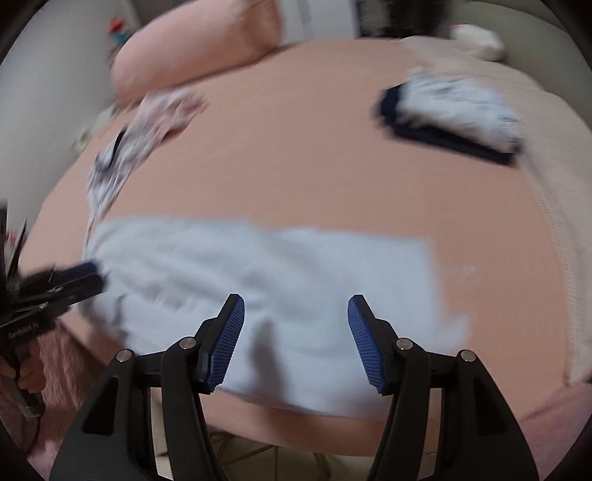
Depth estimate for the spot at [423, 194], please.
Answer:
~214 millimetres
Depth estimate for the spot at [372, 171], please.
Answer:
~244 millimetres
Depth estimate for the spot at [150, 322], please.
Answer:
~166 millimetres
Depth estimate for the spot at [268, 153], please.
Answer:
~294 millimetres
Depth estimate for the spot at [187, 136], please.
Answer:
~392 millimetres
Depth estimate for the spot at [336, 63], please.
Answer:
~522 millimetres
